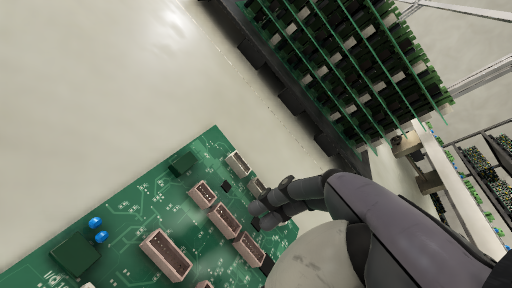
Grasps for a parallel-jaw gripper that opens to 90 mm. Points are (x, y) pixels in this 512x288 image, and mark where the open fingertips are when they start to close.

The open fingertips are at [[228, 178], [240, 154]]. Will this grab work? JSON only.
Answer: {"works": true}

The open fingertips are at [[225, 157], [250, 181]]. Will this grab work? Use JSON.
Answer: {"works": false, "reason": "blocked"}

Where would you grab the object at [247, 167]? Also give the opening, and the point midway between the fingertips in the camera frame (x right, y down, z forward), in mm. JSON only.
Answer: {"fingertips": [[226, 176], [243, 156]], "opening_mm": 33, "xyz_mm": [-18, 19, 205]}

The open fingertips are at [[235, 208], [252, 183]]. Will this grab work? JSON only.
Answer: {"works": false, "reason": "misses"}

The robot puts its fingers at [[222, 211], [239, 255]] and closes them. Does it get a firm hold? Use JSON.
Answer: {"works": false, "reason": "too_narrow"}

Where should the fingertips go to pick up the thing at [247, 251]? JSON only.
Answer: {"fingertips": [[213, 244], [236, 210]]}

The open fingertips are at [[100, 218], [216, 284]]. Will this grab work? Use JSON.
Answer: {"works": false, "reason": "blocked"}

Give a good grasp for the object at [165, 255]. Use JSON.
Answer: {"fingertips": [[139, 284], [182, 233]]}

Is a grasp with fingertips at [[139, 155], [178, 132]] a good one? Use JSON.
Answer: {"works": false, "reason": "misses"}

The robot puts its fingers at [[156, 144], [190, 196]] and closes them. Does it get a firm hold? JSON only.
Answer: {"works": false, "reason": "blocked"}

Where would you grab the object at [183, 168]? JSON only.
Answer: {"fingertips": [[162, 193], [197, 143]]}

